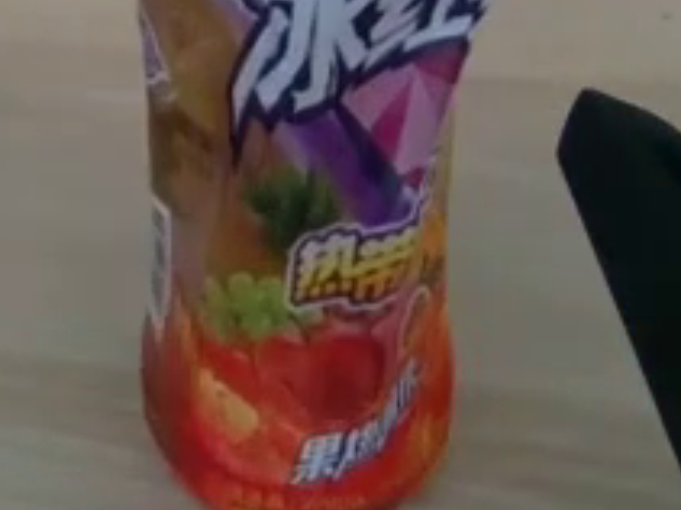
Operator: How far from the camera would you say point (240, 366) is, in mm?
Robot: 195 mm, roughly.
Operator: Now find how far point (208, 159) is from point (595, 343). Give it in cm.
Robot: Somewhere around 13.4 cm.
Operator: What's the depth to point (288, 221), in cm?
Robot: Around 17.3 cm.
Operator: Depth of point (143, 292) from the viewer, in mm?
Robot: I'd say 276 mm.
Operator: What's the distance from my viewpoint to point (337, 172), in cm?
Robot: Roughly 16.8 cm from the viewpoint.
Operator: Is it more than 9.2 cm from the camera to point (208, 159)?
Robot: Yes
